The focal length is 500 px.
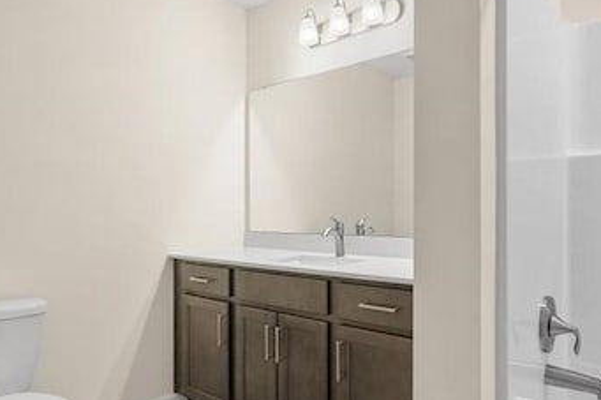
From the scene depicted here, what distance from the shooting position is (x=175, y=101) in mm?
2781

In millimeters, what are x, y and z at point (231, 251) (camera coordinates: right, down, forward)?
(-395, 297, 2907)

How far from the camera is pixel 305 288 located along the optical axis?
2.11 m

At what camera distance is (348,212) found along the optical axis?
2.71 m

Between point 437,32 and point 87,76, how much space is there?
5.96ft

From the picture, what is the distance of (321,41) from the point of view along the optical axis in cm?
279

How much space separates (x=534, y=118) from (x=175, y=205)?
1.95 metres

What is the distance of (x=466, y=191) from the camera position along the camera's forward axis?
3.69ft

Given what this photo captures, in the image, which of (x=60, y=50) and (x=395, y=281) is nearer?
(x=395, y=281)

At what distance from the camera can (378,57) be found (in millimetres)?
2553

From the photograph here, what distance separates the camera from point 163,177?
2.72 meters

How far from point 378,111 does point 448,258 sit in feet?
5.12

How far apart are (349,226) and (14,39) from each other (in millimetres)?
1776

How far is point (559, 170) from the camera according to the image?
172cm

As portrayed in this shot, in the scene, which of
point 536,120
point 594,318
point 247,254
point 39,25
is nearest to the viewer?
point 536,120

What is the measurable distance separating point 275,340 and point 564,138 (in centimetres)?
143

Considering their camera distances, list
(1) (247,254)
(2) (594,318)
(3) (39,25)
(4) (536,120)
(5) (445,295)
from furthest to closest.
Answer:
(1) (247,254), (3) (39,25), (2) (594,318), (4) (536,120), (5) (445,295)

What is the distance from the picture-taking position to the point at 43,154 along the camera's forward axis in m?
2.26

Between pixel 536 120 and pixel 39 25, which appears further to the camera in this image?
pixel 39 25

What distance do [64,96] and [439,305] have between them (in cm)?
197

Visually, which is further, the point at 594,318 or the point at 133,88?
the point at 133,88

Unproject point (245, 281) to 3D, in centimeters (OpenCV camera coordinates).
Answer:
(-25, 38, 236)

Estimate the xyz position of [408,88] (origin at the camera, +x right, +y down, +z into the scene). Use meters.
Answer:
(0.54, -0.55, 2.49)
